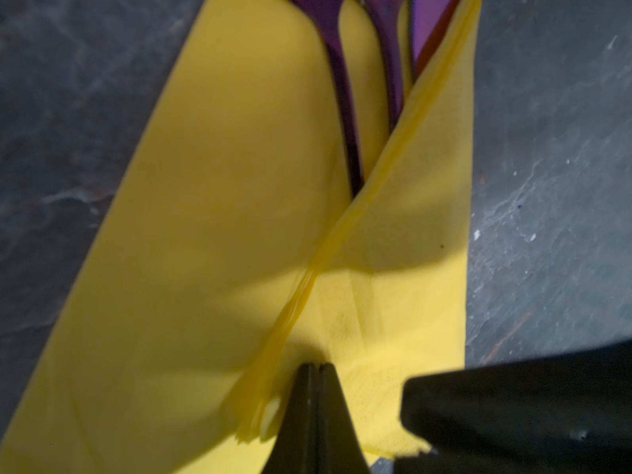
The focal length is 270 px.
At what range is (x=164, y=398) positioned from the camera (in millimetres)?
75

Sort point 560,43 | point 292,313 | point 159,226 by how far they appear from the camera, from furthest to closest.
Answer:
point 560,43 > point 292,313 > point 159,226

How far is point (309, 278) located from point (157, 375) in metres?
0.048

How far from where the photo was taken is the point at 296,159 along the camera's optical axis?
0.071 m

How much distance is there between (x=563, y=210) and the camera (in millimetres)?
156

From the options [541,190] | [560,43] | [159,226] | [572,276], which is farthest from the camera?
[572,276]

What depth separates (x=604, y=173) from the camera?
0.546 ft

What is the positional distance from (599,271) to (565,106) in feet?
0.535

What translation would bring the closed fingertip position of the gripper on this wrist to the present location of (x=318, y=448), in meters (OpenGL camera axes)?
(0.001, 0.001, 0.031)

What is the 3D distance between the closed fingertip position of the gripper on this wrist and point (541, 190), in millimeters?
144

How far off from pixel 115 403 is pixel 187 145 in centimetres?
6.4

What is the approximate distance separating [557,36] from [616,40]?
0.055 m

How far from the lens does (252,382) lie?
8.5 cm

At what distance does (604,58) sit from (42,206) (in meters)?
0.226

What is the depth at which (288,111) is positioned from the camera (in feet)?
0.218

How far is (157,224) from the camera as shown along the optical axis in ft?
0.202

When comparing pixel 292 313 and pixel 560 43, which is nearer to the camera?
pixel 292 313

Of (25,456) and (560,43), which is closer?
(25,456)

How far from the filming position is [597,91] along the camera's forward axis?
0.441ft

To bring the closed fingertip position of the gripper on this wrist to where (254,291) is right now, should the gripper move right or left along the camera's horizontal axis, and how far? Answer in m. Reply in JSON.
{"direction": "left", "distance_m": 0.017}

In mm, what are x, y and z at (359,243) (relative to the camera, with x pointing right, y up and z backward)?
(14, -2, -85)

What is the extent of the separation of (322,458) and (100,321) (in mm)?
59

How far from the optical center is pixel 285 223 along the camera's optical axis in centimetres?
7.5

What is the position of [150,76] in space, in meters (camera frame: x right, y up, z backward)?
(-0.034, 0.031, -0.054)

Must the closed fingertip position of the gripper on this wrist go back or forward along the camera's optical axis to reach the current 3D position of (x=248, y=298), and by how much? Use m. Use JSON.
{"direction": "back", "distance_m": 0.019}

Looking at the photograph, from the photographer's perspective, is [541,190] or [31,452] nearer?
[31,452]

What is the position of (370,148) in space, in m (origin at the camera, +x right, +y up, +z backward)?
(0.016, 0.025, -0.078)
